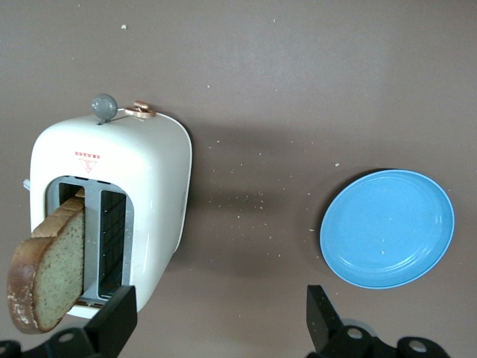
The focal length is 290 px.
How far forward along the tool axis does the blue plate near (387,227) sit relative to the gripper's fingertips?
approx. 28.3cm
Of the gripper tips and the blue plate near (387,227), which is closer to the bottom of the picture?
the gripper tips
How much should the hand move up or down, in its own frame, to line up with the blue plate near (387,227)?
down: 3.4cm
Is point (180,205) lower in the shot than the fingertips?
no
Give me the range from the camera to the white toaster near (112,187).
approx. 27.7cm
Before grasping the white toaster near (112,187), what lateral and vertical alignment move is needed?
left: 11.3cm, then up: 4.7cm
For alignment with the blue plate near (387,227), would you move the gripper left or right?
right
